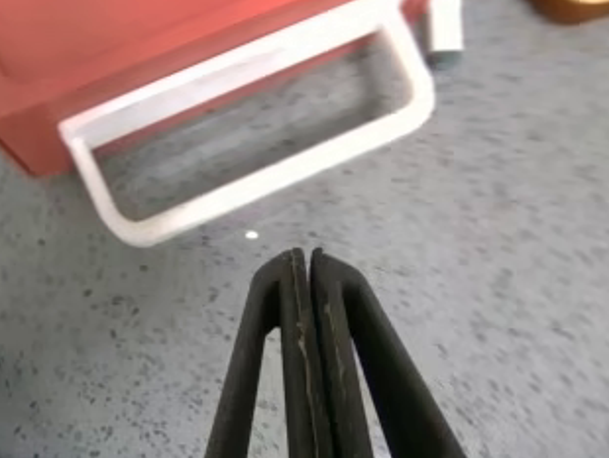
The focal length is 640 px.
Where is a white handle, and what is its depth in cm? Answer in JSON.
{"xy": [372, 16], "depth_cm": 26.2}
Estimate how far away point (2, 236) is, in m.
0.29
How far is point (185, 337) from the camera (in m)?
0.29
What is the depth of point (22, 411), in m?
0.28
